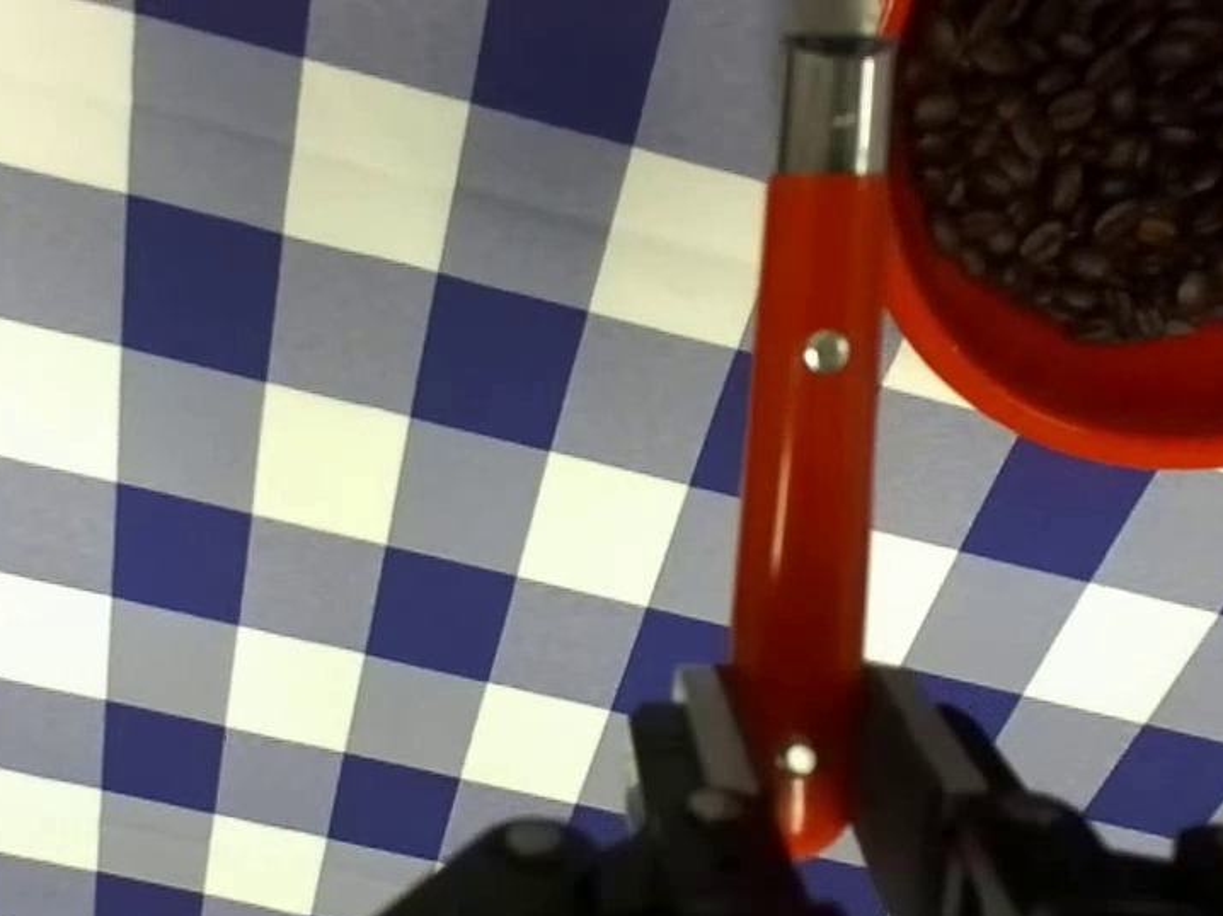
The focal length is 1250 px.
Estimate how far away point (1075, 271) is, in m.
0.292
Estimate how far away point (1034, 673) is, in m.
0.388
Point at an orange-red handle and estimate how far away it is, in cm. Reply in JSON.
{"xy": [821, 300], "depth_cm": 14.9}
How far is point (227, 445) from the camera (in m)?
0.364
